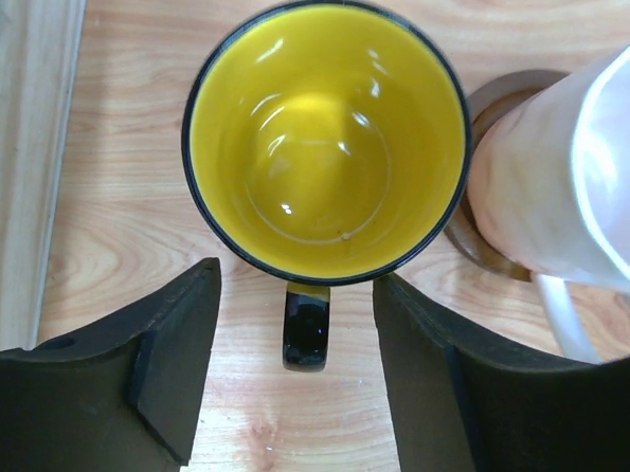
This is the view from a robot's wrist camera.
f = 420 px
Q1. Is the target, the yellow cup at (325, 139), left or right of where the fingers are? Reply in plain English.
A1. Right, judging by the image.

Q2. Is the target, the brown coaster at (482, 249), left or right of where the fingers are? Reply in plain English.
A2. Right, judging by the image.

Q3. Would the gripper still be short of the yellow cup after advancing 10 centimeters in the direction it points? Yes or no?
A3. No.

